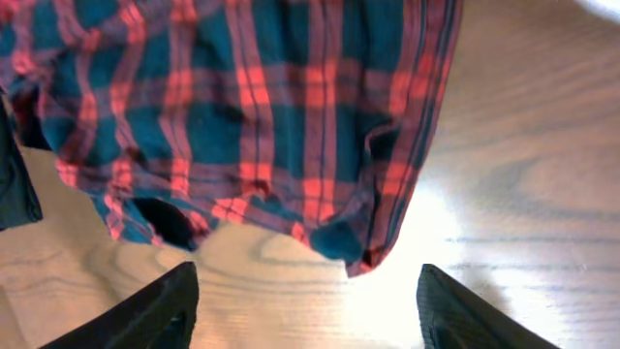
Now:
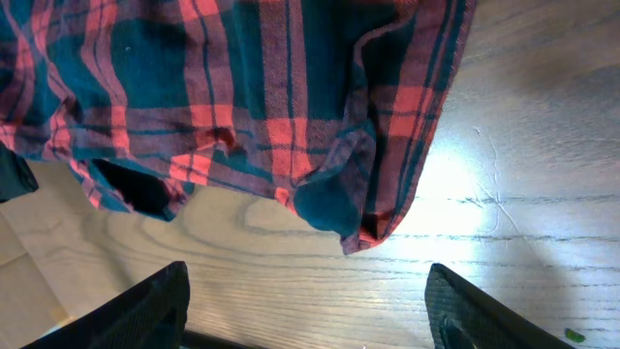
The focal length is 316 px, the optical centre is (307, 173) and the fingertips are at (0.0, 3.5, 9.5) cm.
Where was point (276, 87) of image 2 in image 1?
[313, 159]
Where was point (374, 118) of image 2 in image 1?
[374, 182]
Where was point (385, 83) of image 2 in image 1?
[381, 159]
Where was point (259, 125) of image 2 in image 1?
[297, 182]
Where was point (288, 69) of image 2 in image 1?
[322, 149]
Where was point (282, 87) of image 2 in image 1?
[317, 160]
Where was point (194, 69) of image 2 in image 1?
[247, 138]
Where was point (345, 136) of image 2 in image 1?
[359, 194]
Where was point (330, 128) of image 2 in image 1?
[349, 188]
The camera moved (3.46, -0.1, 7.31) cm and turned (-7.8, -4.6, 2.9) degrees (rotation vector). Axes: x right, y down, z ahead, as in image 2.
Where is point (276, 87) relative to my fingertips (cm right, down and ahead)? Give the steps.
Match in image 1: (313, 159)
Lens distortion: small
With the camera's turn undone = (313, 159) rotated by (7.8, 4.6, -2.9) degrees = (337, 114)
Parallax in x = 337 - 276 = 61 px
Pixels from centre = 337 - 307 = 30 px
Depth = (focal length × move right - pixels from centre × move ahead) / parallax = (316 × 3.46 - 30 × 7.31) / 61 = (1093.36 - 219.3) / 61 = 874.06 / 61 = 14.3 cm
Right of the camera = (x - centre x) × depth / focal length = (276 - 307) × 14.3 / 316 = -1.4 cm
Down from the camera = (y - centre y) × depth / focal length = (87 - 173) × 14.3 / 316 = -3.9 cm
Offset = (right, down, depth) - fingertips = (-1.4, -3.9, 14.3) - (0.0, 3.5, 9.5) = (-1.4, -7.4, 4.8) cm
Is that point where the fingertips would close? no
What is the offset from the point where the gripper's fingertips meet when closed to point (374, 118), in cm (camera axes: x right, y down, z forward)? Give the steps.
Match in image 1: (374, 182)
Lens distortion: small
With the camera's turn undone = (374, 182) rotated by (7.8, 4.6, -2.9) degrees = (401, 134)
Parallax in x = 401 - 374 = 27 px
Pixels from centre = 401 - 307 = 94 px
Depth = (focal length × move right - pixels from centre × move ahead) / parallax = (316 × 3.46 - 94 × 7.31) / 27 = (1093.36 - 687.14) / 27 = 406.22 / 27 = 15.0 cm
Right of the camera = (x - centre x) × depth / focal length = (374 - 307) × 15.0 / 316 = 3.2 cm
Down from the camera = (y - centre y) × depth / focal length = (118 - 173) × 15.0 / 316 = -2.6 cm
Offset = (right, down, depth) - fingertips = (3.2, -2.6, 15.0) - (0.0, 3.5, 9.5) = (3.2, -6.1, 5.5) cm
Is that point where the fingertips would close? no
